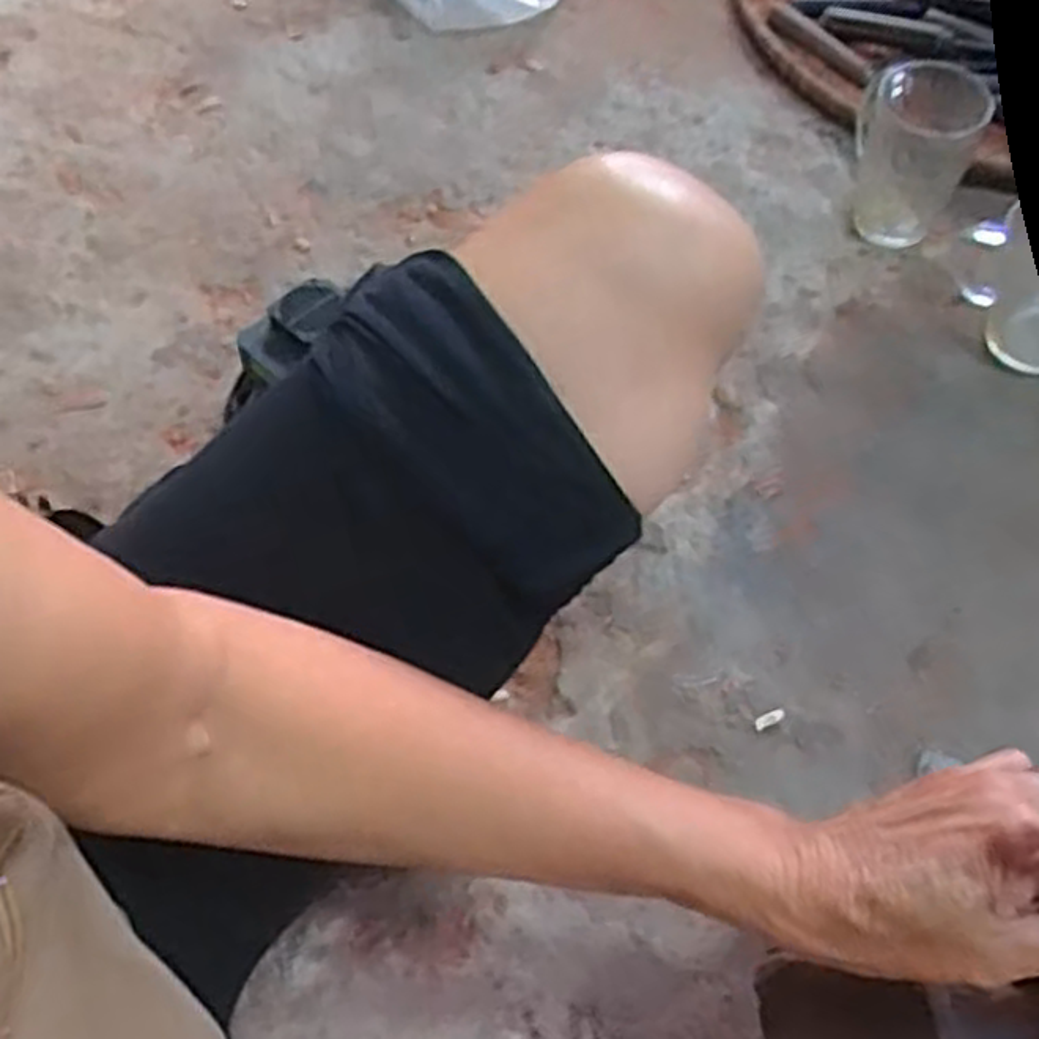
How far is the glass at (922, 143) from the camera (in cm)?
77.2
